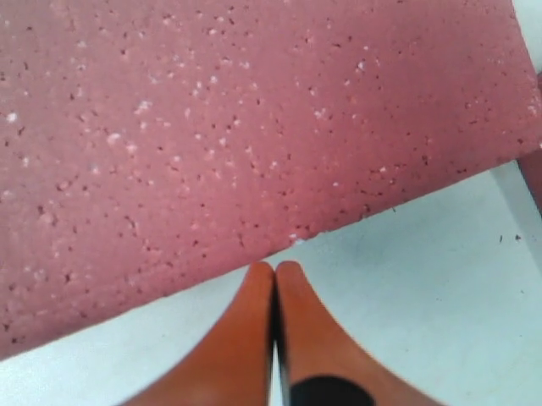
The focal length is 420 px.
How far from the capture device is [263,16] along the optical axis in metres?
0.122

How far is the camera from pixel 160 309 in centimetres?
16.7

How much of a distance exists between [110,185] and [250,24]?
0.060 meters

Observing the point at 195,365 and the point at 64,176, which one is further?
the point at 64,176

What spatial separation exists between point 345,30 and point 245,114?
1.63 inches

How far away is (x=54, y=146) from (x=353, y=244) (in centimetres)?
12.4

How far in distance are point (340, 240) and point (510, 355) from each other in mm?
100

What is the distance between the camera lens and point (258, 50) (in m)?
0.121

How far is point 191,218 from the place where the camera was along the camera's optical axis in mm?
114

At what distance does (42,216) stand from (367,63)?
10.1 cm

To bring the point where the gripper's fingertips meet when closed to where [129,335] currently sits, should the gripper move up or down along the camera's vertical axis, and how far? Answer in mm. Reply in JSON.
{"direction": "down", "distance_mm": 27}

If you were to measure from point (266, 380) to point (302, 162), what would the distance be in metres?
0.068

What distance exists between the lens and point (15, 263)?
0.340ft

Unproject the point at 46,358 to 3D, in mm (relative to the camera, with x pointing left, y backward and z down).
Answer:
(83, -157, 65)

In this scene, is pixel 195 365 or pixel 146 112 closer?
pixel 195 365

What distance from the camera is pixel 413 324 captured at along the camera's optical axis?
187mm

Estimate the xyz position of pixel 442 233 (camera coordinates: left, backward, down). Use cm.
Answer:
(-7.9, -19.2, 2.2)

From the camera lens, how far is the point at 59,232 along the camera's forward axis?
0.106 m

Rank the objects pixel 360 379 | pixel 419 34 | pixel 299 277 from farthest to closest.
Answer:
pixel 419 34, pixel 299 277, pixel 360 379

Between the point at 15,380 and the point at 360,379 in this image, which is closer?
the point at 360,379

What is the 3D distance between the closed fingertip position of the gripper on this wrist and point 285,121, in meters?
0.050

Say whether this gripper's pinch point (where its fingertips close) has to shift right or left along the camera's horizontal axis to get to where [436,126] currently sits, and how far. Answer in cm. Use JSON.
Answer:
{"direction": "right", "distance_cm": 5.2}

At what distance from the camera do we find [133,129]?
112mm

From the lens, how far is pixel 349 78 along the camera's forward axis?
0.127m

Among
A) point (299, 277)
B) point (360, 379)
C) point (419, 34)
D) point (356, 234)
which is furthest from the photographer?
point (356, 234)

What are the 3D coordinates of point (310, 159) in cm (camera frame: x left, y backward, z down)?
(-1.2, -12.3, -0.7)

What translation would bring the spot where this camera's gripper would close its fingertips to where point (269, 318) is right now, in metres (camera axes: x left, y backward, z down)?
(0.002, 0.031, -0.003)
